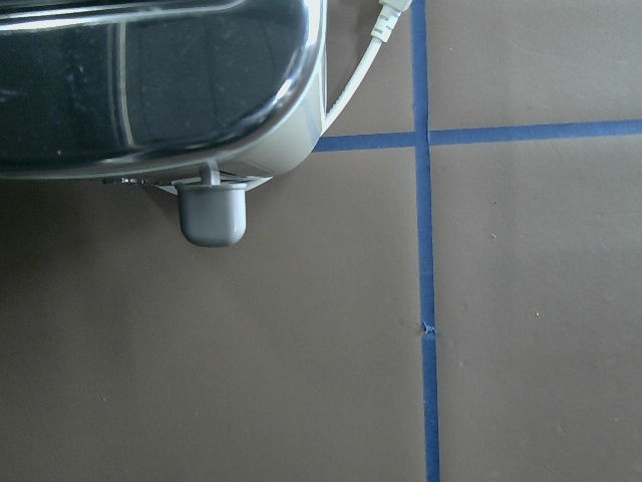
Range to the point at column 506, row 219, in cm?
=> 32.4 cm
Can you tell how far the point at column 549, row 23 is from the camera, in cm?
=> 31.1 cm
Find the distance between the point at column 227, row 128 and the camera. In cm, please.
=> 14.4 cm
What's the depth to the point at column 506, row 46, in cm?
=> 31.3 cm
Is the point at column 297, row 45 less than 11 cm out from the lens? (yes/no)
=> no
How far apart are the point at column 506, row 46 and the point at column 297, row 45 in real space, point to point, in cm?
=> 22.8 cm
